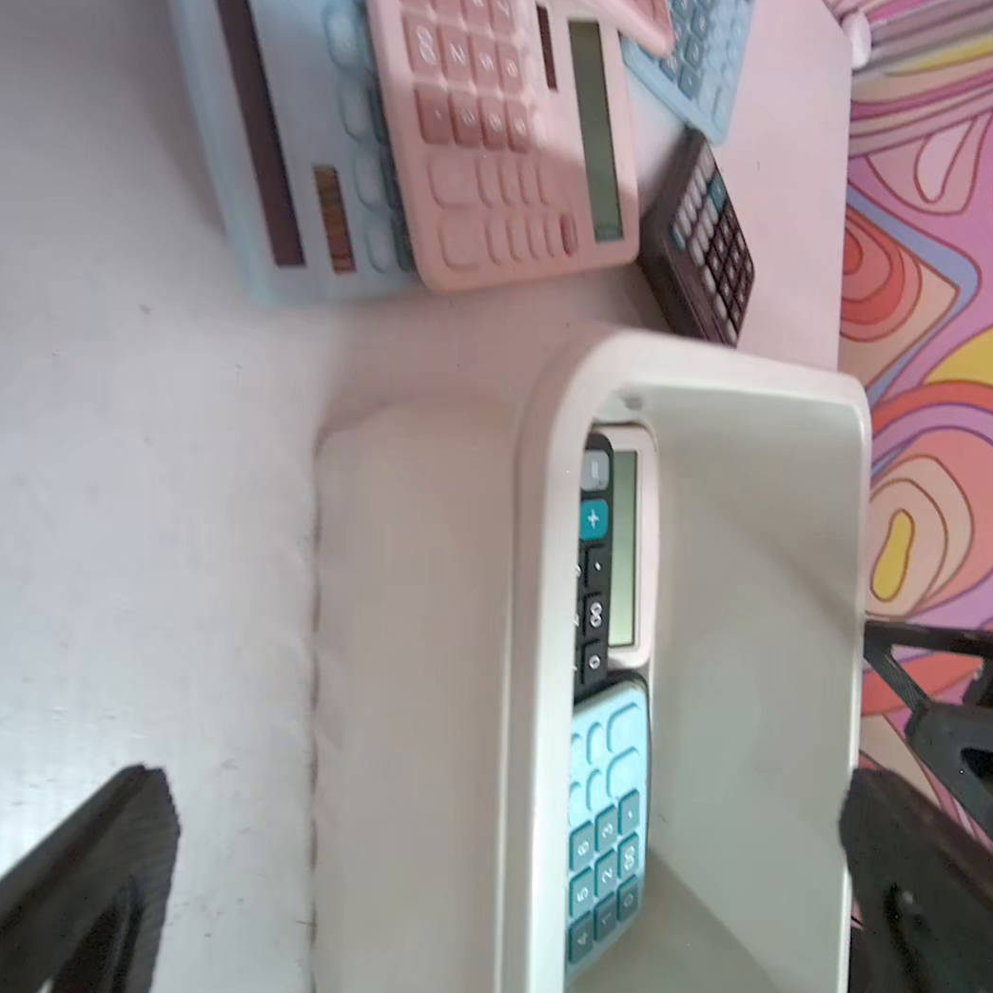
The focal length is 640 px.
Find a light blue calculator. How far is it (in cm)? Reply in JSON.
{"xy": [606, 873], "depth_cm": 31.0}
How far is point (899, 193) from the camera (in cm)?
69.1
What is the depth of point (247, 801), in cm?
23.3
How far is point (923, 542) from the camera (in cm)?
66.7
